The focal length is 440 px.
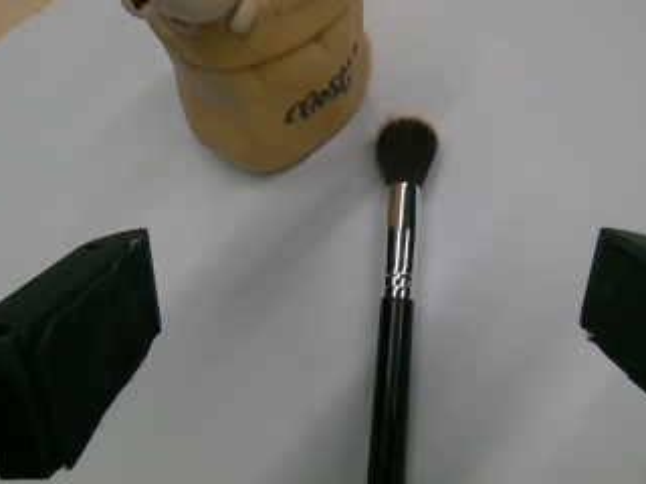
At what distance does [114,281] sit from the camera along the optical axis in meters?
0.077

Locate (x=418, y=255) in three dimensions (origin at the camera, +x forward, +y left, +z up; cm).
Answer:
(16.3, -3.6, -0.5)

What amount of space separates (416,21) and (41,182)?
0.195m

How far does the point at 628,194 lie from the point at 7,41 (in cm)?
32.6

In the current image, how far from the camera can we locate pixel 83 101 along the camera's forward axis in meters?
0.227

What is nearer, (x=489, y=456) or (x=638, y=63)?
(x=489, y=456)

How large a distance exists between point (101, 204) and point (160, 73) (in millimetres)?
77

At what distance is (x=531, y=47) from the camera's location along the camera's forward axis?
196 millimetres

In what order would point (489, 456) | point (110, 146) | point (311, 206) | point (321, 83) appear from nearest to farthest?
point (489, 456) → point (321, 83) → point (311, 206) → point (110, 146)

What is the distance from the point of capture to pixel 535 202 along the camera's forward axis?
16.6 centimetres

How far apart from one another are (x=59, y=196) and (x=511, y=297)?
0.655 ft

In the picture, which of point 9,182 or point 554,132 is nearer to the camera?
point 554,132

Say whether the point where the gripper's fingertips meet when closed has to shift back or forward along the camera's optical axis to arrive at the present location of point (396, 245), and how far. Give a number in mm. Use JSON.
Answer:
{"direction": "forward", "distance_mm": 48}

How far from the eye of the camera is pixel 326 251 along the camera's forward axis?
17.4 centimetres

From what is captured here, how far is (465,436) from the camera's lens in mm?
138

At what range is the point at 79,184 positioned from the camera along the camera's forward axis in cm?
20.7

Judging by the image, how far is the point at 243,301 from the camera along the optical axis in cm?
17.1

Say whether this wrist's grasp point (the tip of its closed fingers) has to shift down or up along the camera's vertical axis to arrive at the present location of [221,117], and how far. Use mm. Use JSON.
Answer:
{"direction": "up", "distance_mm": 48}

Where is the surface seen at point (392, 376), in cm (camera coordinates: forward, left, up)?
(14.3, -2.3, -4.4)

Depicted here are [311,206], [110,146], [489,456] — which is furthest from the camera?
[110,146]

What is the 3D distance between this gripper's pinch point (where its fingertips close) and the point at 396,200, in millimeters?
59

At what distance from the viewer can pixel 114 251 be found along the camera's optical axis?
8.1cm

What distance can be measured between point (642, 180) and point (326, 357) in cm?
13.9

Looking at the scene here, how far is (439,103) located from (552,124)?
0.048 meters

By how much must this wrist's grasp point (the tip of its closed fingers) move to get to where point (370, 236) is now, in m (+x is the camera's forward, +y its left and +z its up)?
(0.062, -0.005, 0.004)

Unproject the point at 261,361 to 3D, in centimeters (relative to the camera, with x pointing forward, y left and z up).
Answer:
(15.9, 2.2, -4.3)
